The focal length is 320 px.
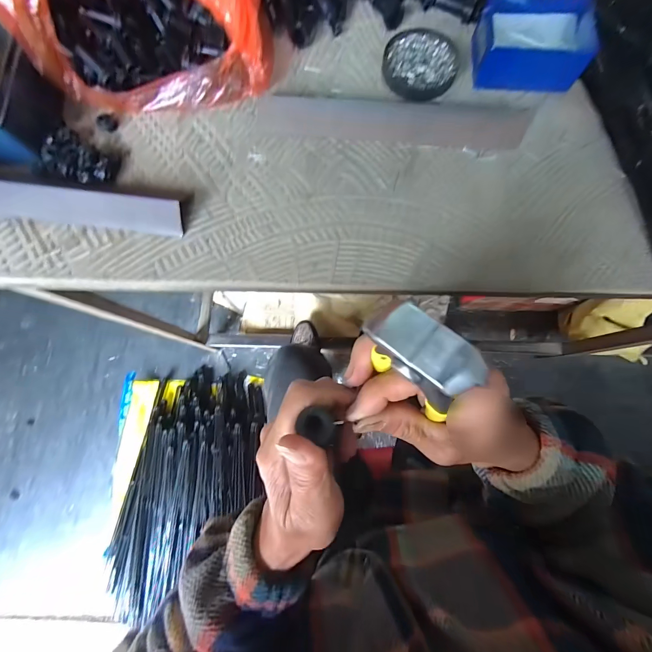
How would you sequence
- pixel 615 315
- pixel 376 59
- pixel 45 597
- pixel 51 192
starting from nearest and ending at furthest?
pixel 51 192
pixel 376 59
pixel 615 315
pixel 45 597

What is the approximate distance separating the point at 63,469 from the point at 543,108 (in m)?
1.508

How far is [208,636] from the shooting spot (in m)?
0.206

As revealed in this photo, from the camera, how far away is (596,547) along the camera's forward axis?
0.751 feet

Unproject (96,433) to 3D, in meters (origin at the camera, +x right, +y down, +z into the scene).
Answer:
(-0.768, 0.360, 1.079)

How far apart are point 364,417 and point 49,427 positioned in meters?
1.381

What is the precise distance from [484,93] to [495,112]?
0.100 feet

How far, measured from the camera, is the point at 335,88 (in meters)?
0.378

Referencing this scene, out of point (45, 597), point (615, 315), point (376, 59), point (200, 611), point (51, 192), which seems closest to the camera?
point (200, 611)

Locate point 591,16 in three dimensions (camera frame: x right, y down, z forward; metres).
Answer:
(0.287, -0.335, 0.349)

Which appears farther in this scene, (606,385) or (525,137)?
(606,385)

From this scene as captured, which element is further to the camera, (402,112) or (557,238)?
(402,112)

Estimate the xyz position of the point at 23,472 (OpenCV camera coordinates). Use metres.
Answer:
(-1.013, 0.489, 1.078)

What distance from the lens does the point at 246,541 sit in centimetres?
21.6

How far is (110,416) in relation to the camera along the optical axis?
1093 mm

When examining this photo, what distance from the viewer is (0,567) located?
1.022 metres

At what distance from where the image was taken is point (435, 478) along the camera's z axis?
0.432m

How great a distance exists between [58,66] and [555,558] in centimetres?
63.0

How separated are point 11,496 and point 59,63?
4.403ft

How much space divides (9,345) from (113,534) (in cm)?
77.1

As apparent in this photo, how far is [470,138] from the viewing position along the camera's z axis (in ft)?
1.183

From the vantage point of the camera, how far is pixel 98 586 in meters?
0.988
